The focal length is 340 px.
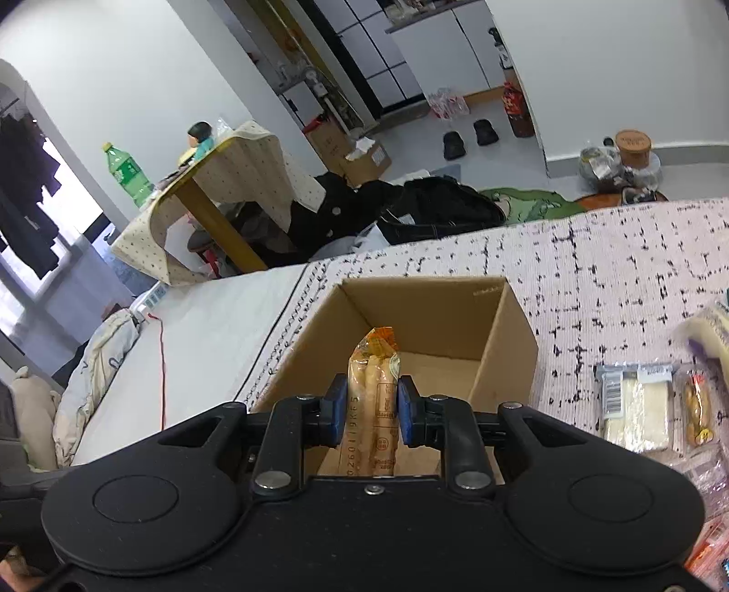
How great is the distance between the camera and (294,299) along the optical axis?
52.0cm

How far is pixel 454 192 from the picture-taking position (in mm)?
1081

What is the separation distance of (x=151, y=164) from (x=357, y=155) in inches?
44.21

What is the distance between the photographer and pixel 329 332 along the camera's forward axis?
0.29m

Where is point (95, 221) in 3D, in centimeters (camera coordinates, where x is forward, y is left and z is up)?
(209.5, 234.7, 67.0)

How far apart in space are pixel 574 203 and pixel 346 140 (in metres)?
1.41

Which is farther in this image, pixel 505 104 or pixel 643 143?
pixel 505 104

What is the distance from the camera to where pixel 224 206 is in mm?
1292

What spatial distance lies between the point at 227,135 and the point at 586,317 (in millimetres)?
843

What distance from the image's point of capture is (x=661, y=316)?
0.20 meters

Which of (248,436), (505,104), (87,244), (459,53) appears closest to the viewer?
(248,436)

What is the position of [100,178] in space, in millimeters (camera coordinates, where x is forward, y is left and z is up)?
(1141, 1292, 578)

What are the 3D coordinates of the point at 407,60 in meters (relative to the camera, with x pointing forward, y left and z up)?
(1.947, -0.228, 1.687)

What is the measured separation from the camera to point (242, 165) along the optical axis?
1.10 metres

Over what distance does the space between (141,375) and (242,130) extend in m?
0.66

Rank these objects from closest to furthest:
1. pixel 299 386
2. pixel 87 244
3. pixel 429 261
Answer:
pixel 299 386
pixel 429 261
pixel 87 244

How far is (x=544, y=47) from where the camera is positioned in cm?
77.0

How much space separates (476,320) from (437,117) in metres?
2.37

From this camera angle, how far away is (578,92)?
84.1 cm

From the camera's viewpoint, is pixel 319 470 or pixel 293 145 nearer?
pixel 319 470

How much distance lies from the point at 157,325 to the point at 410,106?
2.75 meters

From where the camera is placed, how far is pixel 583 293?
0.867 feet

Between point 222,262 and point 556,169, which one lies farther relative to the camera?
point 222,262
